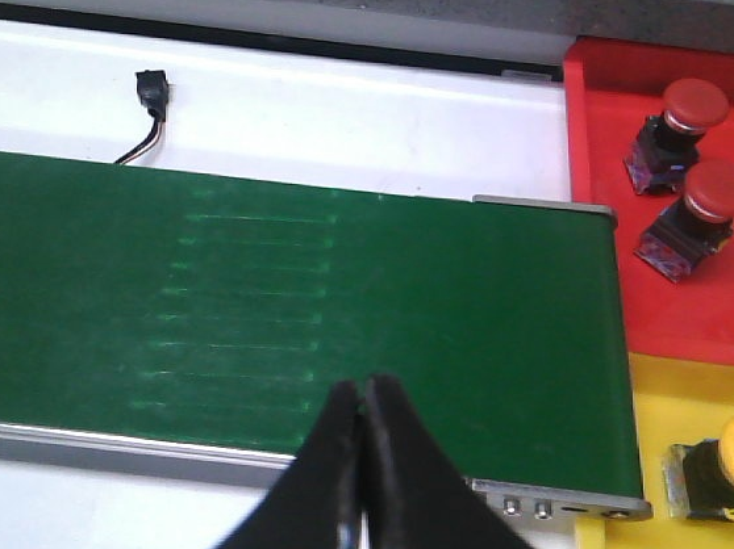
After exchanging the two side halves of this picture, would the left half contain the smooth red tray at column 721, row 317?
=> yes
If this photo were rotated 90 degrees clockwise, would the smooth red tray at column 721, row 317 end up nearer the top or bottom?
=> bottom
